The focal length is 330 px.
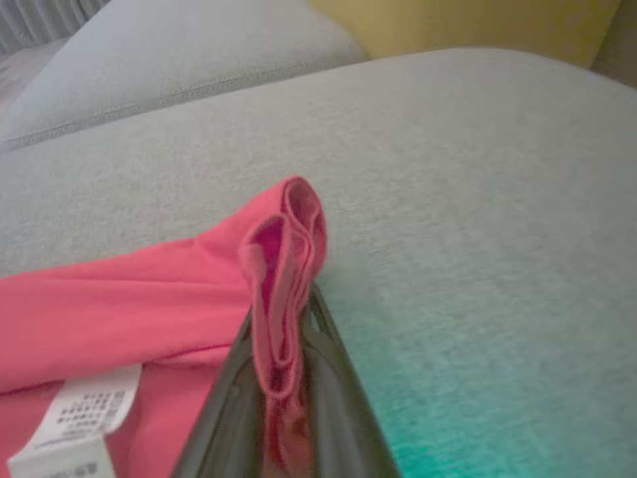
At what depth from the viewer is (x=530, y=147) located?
179 mm

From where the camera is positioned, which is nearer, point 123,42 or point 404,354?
point 404,354

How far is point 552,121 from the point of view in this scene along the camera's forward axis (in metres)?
0.200

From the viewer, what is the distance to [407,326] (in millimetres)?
108

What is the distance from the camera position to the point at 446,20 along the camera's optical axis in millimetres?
415

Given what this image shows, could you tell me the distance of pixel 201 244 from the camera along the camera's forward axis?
0.122 m

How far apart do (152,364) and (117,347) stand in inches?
0.49

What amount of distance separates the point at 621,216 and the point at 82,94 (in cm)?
54.0

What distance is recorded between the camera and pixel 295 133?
0.668 feet

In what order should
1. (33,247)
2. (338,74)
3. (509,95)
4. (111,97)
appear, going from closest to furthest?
(33,247) → (509,95) → (338,74) → (111,97)

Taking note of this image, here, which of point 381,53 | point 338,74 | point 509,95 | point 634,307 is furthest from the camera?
point 381,53

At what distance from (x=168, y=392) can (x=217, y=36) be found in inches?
20.55

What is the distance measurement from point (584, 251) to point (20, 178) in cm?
30.4

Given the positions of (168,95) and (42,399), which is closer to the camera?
(42,399)

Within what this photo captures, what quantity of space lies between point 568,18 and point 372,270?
518 millimetres

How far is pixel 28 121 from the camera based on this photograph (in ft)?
1.295

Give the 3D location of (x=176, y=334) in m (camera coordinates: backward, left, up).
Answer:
(-0.097, 0.045, -0.030)

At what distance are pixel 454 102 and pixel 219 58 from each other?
339mm

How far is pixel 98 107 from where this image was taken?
0.402m

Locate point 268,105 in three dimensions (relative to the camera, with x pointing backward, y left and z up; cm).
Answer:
(-24.2, 3.7, 9.6)

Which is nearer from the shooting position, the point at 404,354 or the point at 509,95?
the point at 404,354

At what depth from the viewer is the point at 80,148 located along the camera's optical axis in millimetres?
219

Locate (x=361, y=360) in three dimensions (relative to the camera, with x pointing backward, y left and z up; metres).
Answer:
(-0.100, -0.013, -0.038)
